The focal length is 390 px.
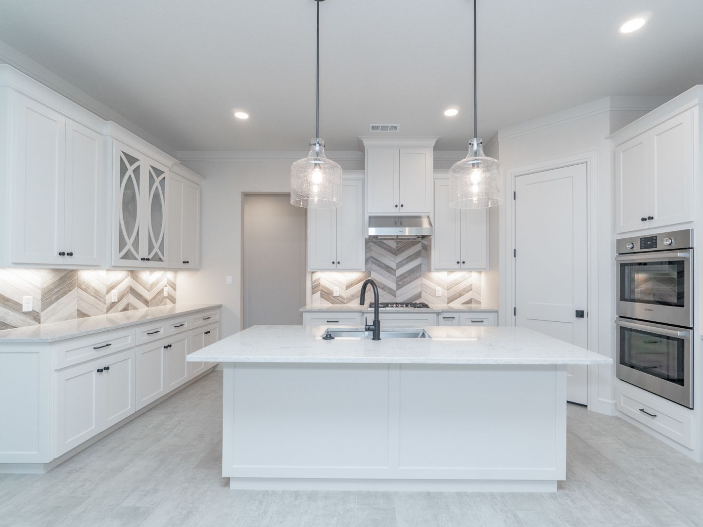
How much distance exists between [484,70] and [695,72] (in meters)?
1.67

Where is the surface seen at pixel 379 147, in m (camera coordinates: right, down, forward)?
(0.32, -1.33, 4.38)

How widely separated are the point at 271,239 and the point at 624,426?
15.3 feet

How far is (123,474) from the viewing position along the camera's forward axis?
2.42 meters

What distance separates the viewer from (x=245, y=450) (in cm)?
219

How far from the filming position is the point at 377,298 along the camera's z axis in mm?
2362

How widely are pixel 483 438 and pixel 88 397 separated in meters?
2.61

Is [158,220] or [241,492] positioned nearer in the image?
[241,492]

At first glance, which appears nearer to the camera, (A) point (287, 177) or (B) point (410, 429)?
(B) point (410, 429)

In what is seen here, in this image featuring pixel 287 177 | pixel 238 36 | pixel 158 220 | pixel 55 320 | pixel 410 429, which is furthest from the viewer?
pixel 287 177

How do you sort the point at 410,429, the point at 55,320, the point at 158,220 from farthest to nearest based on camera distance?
the point at 158,220, the point at 55,320, the point at 410,429

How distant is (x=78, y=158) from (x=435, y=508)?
133 inches

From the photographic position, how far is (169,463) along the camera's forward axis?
2530mm

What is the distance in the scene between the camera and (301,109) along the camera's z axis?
12.0 feet

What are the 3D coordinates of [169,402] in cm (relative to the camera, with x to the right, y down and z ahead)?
(-175, 134, 376)

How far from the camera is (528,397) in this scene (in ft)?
6.98

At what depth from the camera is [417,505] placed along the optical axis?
2041 mm

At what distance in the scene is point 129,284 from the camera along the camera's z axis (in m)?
3.98

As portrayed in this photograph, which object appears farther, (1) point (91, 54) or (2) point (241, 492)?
(1) point (91, 54)

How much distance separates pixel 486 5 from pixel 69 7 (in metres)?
2.45

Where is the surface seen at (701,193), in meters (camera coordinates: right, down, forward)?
(2.34, -0.47, 2.52)

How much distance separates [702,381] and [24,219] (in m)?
4.51

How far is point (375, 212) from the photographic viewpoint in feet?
14.4
